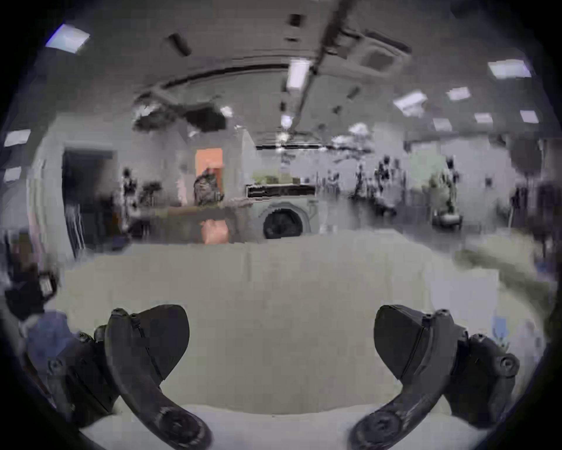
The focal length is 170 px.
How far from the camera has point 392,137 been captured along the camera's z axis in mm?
4865

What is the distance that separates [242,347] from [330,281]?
0.309m

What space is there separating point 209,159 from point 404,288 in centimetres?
670.0

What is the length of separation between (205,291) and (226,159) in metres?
6.149

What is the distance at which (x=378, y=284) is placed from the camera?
41.9 cm

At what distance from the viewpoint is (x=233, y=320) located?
1.111ft

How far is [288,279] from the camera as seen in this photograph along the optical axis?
0.498 metres

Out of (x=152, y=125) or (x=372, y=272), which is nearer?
(x=372, y=272)

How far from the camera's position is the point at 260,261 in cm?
63.0

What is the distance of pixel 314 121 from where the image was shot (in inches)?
275.69

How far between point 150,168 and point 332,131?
7911 mm

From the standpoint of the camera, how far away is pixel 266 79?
4.773m

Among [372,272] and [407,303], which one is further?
[372,272]

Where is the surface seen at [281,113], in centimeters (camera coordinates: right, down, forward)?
(3.9, -549.3, 700.7)

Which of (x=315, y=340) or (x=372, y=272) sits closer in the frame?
(x=315, y=340)

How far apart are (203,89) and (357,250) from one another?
7.539 meters

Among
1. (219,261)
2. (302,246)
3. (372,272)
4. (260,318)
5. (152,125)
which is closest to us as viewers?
(260,318)

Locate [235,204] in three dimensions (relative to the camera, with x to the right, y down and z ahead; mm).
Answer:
(-321, -150, 1151)

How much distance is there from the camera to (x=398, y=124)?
184.46 inches

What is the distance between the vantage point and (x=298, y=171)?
298.30 inches

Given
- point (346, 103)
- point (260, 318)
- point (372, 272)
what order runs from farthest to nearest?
point (346, 103), point (372, 272), point (260, 318)

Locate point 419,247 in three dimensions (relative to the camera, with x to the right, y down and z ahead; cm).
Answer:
(66.3, 10.7, 61.4)

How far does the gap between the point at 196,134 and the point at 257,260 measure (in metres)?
6.719
